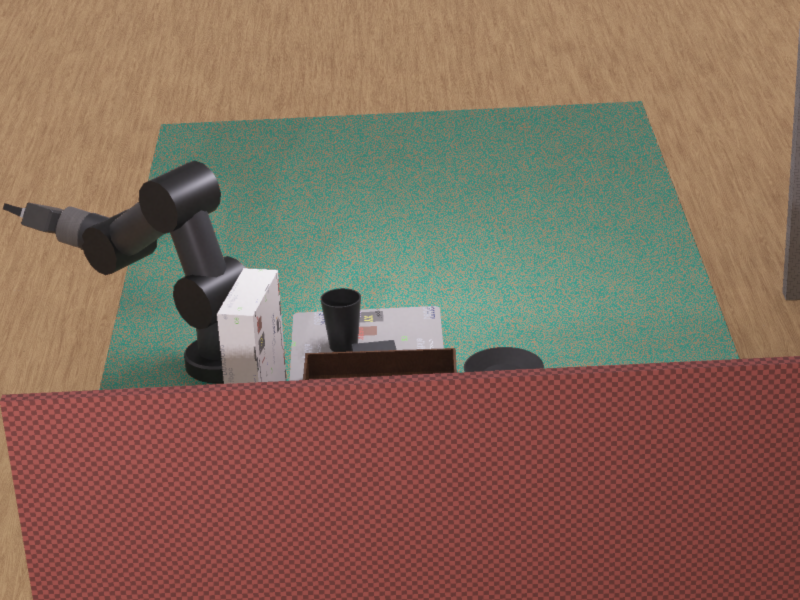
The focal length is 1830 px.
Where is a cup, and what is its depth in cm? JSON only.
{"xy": [341, 317], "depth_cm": 332.9}
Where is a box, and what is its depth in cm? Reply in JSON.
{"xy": [252, 329], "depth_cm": 304.8}
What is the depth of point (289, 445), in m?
2.567
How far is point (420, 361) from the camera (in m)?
3.288
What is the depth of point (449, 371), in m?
3.295
